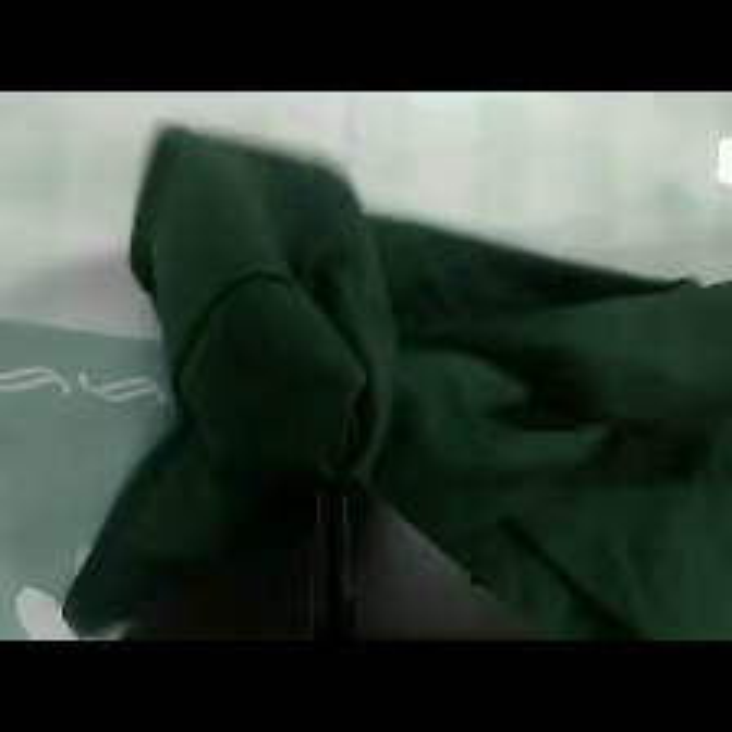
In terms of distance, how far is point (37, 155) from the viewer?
0.26m

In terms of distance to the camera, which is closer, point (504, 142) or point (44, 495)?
point (44, 495)

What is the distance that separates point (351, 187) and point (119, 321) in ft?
0.39

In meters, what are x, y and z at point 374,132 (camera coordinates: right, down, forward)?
(0.015, -0.109, 0.346)

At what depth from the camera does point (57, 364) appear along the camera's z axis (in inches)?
10.20

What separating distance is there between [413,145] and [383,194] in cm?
3.1

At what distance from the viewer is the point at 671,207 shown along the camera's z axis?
1.551 ft

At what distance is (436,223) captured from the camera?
363 mm

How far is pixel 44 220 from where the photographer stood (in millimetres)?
260

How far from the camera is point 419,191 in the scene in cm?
35.9

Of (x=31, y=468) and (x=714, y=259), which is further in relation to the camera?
(x=714, y=259)

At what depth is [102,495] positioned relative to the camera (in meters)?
0.27

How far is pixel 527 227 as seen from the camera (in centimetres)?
40.0

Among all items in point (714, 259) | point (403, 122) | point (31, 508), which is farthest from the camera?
point (714, 259)

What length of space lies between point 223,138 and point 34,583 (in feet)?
0.57

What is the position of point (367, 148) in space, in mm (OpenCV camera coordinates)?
(12, -101, 344)

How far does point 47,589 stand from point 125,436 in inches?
2.18

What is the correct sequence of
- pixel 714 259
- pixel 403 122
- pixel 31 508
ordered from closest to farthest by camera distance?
pixel 31 508 < pixel 403 122 < pixel 714 259

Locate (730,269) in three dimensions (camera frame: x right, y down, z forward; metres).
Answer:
(0.252, -0.071, 0.508)

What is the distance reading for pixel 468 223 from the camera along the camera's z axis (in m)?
0.38

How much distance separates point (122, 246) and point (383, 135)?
13.6cm

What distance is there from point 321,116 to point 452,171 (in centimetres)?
7.5

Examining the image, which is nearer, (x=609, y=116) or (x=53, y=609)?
(x=53, y=609)
